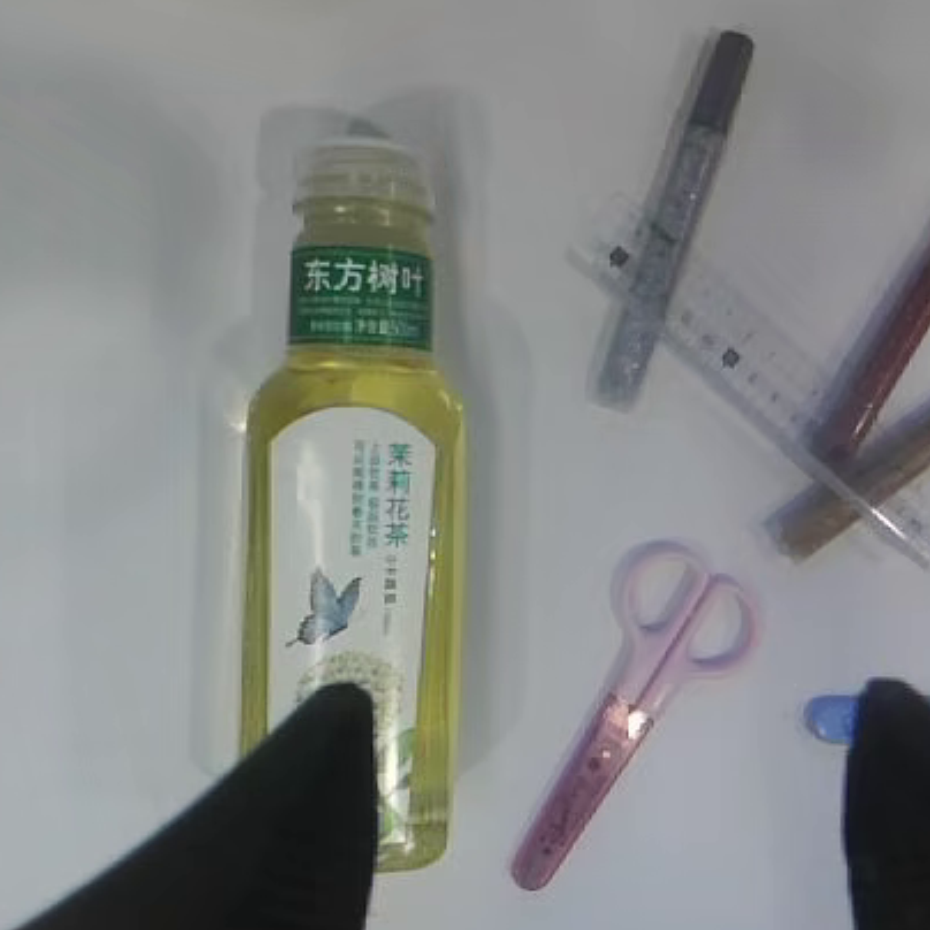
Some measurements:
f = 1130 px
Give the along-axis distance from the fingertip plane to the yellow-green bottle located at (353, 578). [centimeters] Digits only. 17.3
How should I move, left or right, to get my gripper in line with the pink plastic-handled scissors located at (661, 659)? right
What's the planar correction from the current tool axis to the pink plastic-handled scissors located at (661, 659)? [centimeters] right: 1.9 and down: 12.5
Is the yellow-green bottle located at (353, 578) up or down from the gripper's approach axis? down
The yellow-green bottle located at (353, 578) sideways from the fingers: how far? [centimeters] left: 6.8
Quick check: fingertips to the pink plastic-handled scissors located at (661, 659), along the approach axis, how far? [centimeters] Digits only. 23.6
